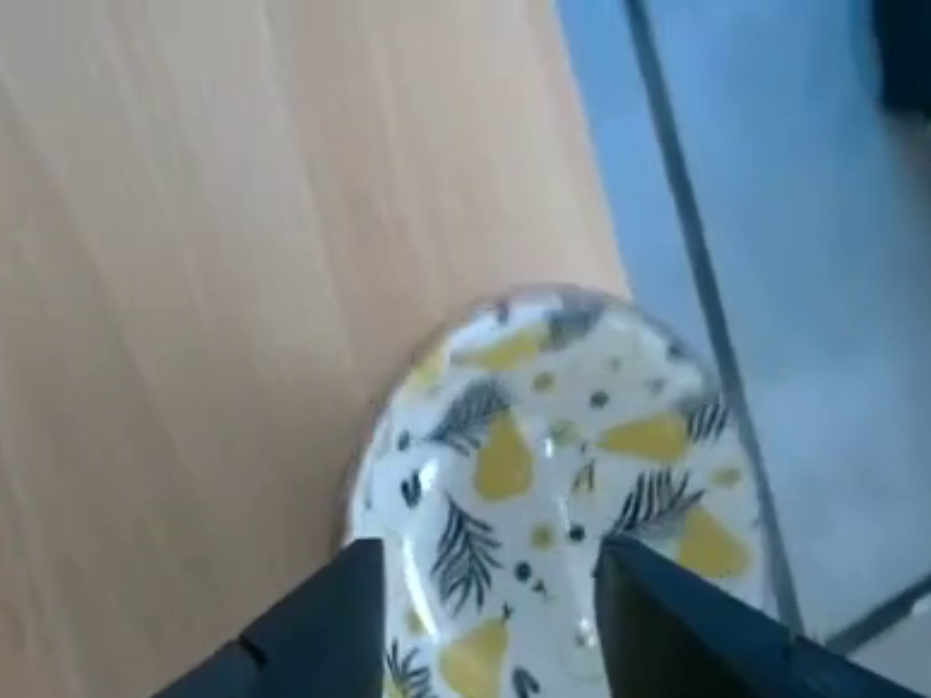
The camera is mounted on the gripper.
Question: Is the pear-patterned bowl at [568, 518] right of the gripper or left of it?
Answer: right

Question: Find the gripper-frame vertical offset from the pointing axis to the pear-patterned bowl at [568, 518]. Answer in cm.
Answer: down: 4.7 cm

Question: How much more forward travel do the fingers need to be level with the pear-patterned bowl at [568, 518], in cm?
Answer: 10.7 cm

